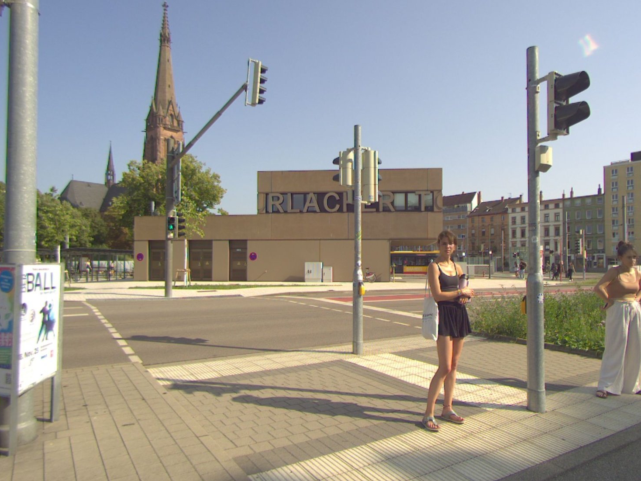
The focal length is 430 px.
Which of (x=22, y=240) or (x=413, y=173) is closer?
(x=22, y=240)

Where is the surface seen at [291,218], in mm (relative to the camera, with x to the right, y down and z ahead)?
(-1987, -1451, 30315)

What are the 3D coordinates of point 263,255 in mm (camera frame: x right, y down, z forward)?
(-3937, 1010, 30451)

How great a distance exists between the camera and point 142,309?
1136 centimetres

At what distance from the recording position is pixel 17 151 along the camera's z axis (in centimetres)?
326

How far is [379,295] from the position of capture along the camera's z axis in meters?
16.1

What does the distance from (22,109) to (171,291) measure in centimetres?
1596

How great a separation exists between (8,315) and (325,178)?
2756 centimetres

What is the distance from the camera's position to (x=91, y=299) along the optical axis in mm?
14941

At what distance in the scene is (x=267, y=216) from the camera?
3052cm

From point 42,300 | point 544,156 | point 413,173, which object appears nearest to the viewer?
point 42,300

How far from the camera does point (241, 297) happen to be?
1507 centimetres

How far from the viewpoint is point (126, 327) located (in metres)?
8.61

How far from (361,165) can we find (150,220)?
27909 millimetres

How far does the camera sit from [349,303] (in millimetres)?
6634

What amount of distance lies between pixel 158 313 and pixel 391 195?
21273mm

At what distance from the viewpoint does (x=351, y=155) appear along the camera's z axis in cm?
688

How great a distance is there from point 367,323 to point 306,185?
845 inches

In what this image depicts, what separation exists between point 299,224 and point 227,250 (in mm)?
5552

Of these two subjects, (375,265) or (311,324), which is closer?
(311,324)

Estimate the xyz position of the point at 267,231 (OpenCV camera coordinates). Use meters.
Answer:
(-3.70, -0.58, 30.44)

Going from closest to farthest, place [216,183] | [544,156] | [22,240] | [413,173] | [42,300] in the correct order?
[22,240] < [42,300] < [544,156] < [413,173] < [216,183]

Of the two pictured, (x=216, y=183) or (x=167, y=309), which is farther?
(x=216, y=183)
